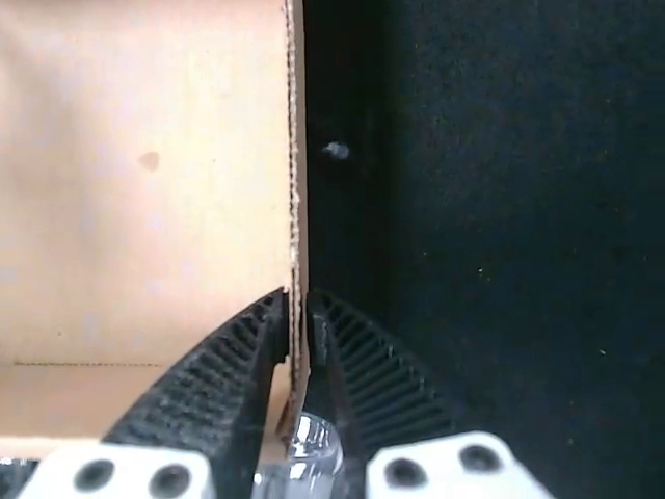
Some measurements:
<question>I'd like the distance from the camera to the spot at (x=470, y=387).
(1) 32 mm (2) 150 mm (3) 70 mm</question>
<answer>2</answer>
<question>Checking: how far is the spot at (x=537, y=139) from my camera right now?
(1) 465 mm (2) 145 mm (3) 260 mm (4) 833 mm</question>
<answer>2</answer>
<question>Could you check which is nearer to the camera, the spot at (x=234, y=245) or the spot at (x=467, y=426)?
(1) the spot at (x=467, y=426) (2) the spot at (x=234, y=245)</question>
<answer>1</answer>
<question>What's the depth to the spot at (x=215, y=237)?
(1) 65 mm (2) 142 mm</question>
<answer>2</answer>
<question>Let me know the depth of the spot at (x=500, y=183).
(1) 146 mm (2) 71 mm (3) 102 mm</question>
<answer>1</answer>
